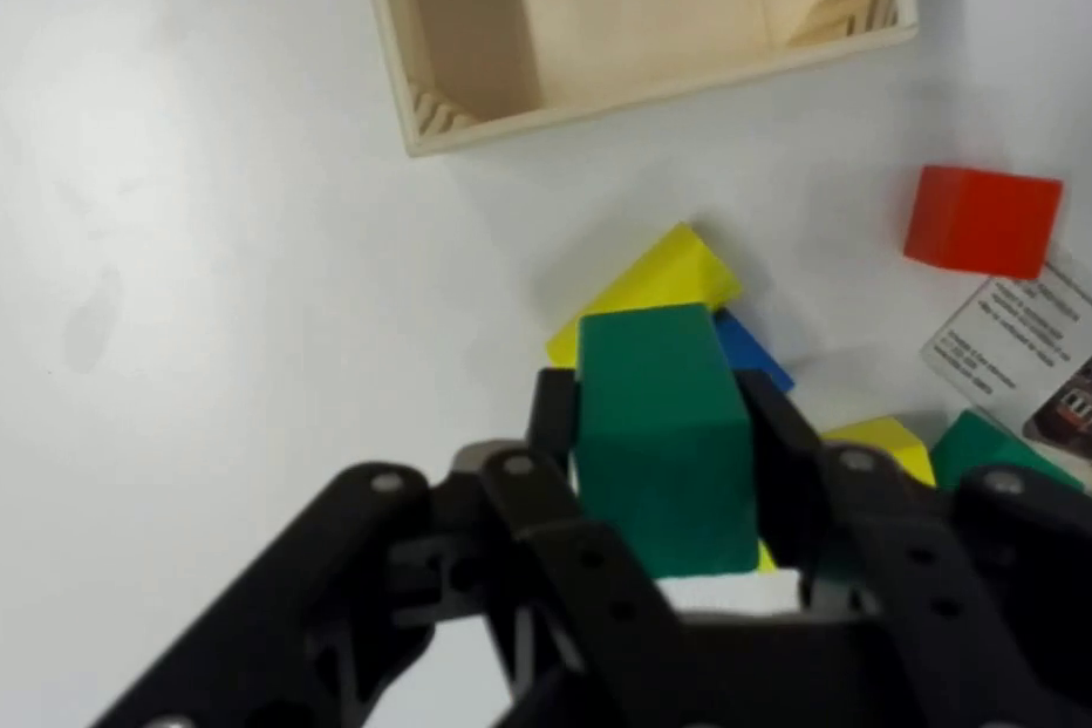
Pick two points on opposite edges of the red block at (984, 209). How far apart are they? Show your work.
Actual span ~ 2.9 cm
Edge pixels: (976, 273), (989, 172)
Apparent span = sqrt((989 - 976)**2 + (273 - 172)**2) = 102 px
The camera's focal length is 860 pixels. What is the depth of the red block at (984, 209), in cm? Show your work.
Depth = focal length * actual span / apparent span = 860 * 2.9 / 102 = 24.5 cm
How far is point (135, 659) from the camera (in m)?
0.332
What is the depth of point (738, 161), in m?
0.280
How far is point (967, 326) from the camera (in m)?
0.285
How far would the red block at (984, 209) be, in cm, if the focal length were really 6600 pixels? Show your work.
Depth = focal length * actual span / apparent span = 6600 * 2.9 / 102 = 187.6 cm
